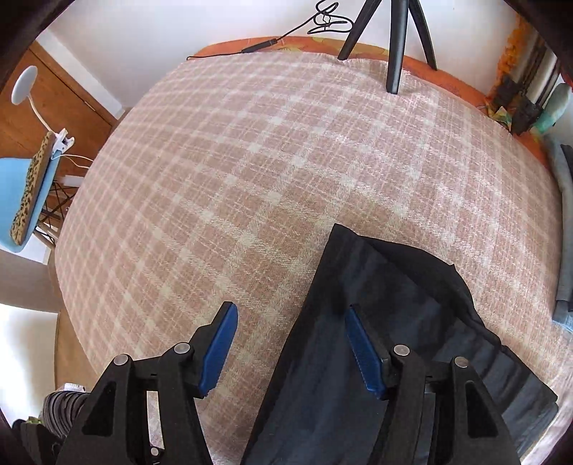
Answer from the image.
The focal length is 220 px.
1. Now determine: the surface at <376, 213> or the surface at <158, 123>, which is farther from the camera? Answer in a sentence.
When the surface at <376, 213> and the surface at <158, 123> are compared by camera distance, the farther is the surface at <158, 123>.
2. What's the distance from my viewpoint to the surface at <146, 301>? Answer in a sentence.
Looking through the camera, the surface at <146, 301> is about 0.178 m away.
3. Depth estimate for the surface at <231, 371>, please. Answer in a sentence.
The surface at <231, 371> appears at a camera distance of 0.148 m.
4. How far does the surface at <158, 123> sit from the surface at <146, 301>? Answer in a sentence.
Taking depth into account, the surface at <146, 301> and the surface at <158, 123> are 0.264 m apart.
